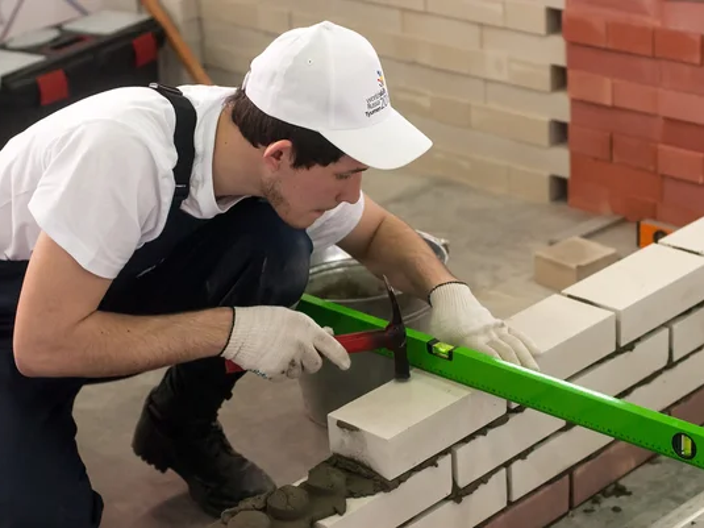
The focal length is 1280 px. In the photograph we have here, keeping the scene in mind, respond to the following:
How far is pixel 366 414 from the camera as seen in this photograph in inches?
92.8

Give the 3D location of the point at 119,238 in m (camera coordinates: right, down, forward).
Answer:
(-0.40, -0.04, 2.21)

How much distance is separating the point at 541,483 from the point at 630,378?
1.04 ft

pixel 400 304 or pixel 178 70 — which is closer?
pixel 400 304

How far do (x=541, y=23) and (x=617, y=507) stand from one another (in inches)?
74.6

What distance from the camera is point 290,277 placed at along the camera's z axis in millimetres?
2606

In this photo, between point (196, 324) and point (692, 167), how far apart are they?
6.76 feet

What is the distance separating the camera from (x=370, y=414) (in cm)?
236

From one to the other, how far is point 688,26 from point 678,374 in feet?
4.21

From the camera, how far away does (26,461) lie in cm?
244

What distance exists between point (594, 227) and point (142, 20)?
2088mm

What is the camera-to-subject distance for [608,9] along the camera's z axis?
153 inches

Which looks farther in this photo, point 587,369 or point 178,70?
point 178,70

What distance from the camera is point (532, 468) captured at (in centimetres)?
260

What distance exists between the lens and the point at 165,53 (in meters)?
5.29

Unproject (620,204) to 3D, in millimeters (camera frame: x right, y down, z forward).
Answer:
(875, -193, 4157)

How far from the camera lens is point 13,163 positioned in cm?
237

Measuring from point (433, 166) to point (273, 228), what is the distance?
6.97 feet

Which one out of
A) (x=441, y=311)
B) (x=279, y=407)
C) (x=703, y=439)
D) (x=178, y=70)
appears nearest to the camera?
(x=703, y=439)

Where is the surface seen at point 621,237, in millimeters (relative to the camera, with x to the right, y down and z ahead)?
(856, -84, 4048)

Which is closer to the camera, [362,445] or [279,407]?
[362,445]

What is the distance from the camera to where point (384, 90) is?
2312 millimetres

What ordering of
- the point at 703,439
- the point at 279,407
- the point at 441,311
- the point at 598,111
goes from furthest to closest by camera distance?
the point at 598,111 > the point at 279,407 > the point at 441,311 > the point at 703,439
